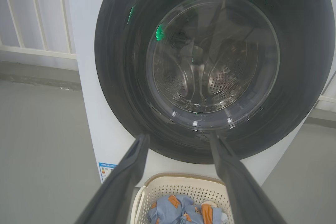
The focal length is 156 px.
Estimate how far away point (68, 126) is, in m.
0.77
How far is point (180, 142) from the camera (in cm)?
40.3
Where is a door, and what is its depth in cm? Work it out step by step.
Location: (115, 77)
Endpoints: (99, 82), (325, 82)
Size in pixels = 325 − 99 = 226 px
Actual size ≈ 45.4 cm
Distance = focal length × actual size ÷ size in pixels = 156 × 45.4 ÷ 226 = 31.3 cm
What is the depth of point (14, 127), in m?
0.70
